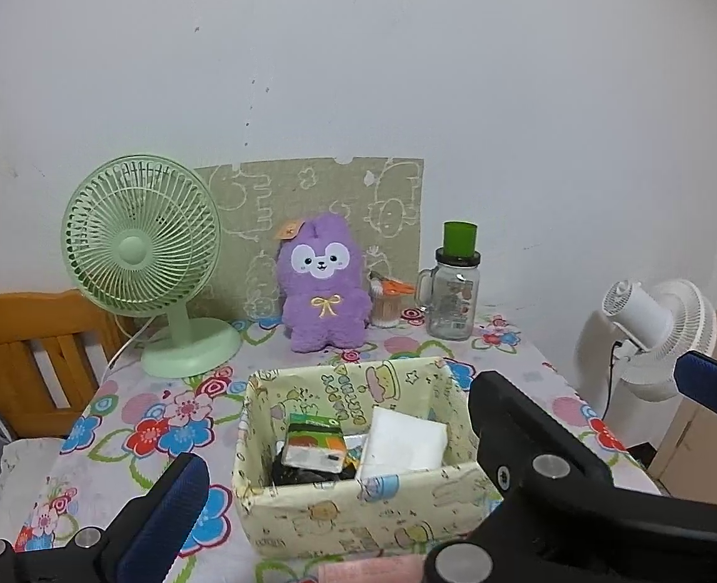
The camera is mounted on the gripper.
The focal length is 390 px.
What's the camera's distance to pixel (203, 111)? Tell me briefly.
In camera coordinates, pixel (203, 111) has a depth of 56.0 cm.
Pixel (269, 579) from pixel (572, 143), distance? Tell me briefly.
The distance separating pixel (269, 579) and pixel (572, 143) is roughly 85.8 cm.
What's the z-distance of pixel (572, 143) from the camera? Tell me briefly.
The distance from the camera to pixel (572, 143) is 66.3 cm.
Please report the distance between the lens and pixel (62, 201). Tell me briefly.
The distance from the camera to pixel (62, 201) is 55.4 cm.
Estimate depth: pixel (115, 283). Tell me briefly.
Pixel (115, 283) appears at a camera distance of 41.2 cm.
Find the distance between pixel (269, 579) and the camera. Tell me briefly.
From the lens, pixel (269, 579) is about 24.0 cm away.
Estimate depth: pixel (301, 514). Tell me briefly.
The range from the camera to pixel (301, 514) is 22.7 cm.
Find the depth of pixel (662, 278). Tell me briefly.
The depth of pixel (662, 278) is 81.3 cm.
